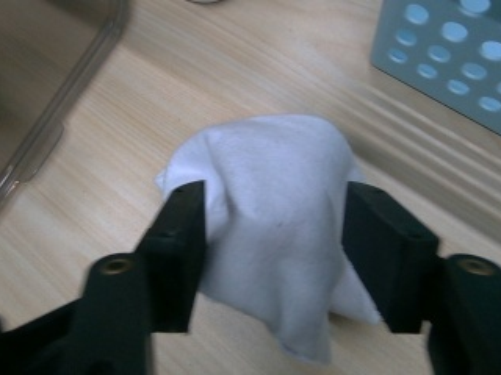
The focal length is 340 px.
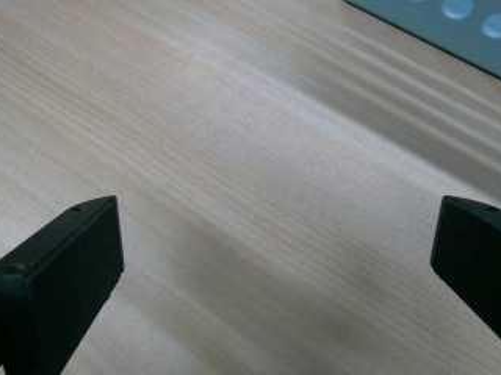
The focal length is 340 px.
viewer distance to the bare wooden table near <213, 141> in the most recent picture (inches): 5
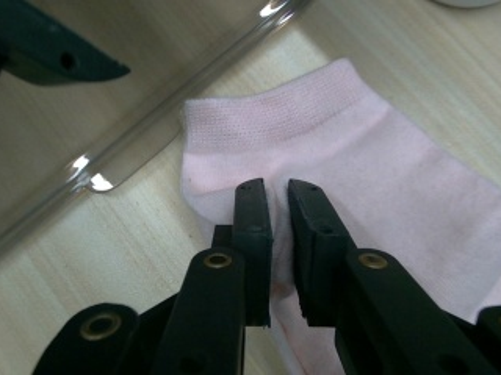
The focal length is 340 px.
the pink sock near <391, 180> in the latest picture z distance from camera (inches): 4
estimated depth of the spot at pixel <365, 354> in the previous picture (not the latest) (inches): 4
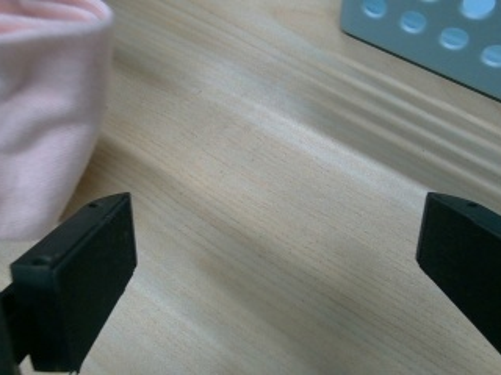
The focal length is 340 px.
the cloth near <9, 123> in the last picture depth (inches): 4
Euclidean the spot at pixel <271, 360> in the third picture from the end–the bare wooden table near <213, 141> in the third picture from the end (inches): 3
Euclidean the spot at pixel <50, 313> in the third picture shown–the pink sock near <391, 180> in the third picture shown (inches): 5
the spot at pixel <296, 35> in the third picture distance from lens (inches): 5
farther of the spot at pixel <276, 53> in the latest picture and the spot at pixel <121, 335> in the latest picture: spot at pixel <276, 53> in the latest picture
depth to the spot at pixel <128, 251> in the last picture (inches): 4
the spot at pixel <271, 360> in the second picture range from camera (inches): 4
